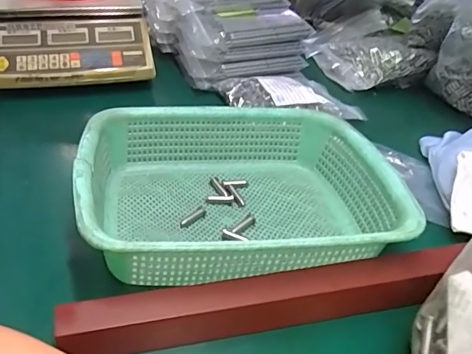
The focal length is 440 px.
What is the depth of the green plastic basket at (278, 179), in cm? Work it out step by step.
Edge pixels: (72, 202), (418, 202)
Actual span: about 34.6 cm
Span in the image = 418 - 72 = 346 px
Depth = focal length * actual span / span in the image = 440 * 34.6 / 346 = 44.0 cm
